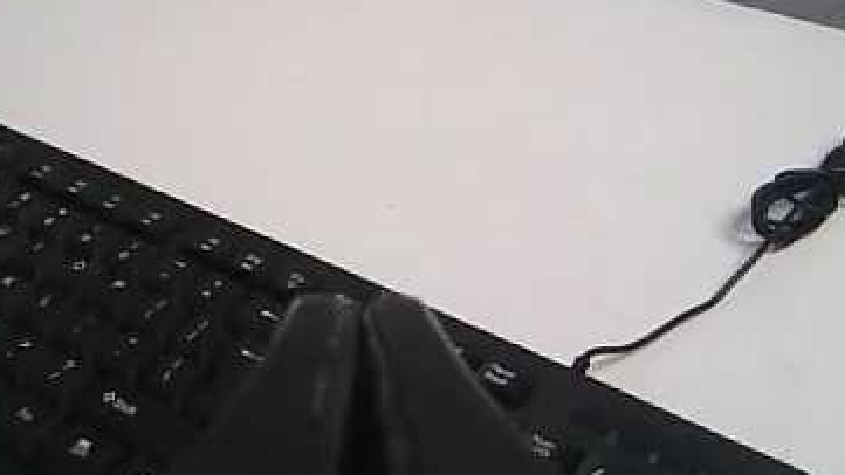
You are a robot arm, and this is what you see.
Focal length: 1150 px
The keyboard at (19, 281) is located 0.30 m from the end effector's fingertips.
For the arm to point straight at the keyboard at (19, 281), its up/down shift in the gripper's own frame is 0.12 m down.
